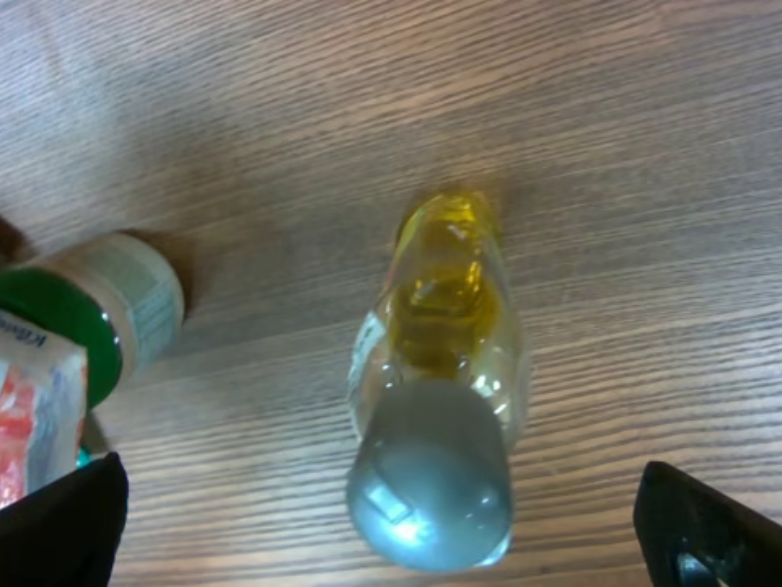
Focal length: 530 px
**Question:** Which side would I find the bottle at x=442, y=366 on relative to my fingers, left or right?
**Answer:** Right

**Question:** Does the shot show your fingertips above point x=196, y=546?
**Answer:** Yes

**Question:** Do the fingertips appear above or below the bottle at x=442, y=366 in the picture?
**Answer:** Below

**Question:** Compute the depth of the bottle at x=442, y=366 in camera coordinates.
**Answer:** 11.4 cm

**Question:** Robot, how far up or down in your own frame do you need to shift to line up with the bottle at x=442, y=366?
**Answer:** 0.9 cm up

